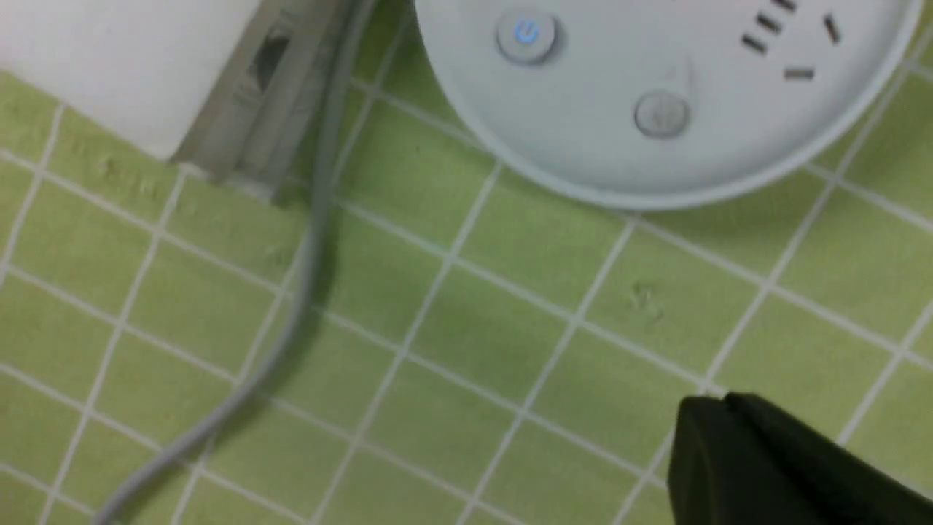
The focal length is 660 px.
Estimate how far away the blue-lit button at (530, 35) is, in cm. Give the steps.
Actual size: about 1.5 cm
Endpoints: (497, 35), (555, 35)
Size in pixels = 555 - 497 = 58 px
Depth = focal length * actual size / size in pixels = 660 * 1.5 / 58 = 17.1 cm
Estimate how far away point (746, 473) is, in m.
0.088
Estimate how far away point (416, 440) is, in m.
0.234
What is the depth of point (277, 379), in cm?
23.4
